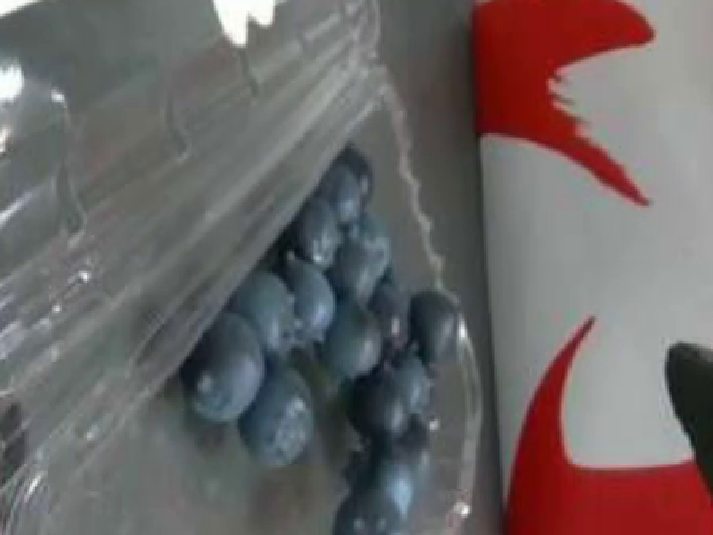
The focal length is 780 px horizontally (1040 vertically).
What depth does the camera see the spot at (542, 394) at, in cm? 38.1 centimeters
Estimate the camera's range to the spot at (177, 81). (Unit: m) 0.208 meters
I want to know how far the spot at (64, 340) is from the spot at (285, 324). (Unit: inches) 2.5 inches
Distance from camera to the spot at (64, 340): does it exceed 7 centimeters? yes
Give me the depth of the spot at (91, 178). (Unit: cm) 17.3 centimeters
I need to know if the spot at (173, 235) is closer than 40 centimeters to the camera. yes
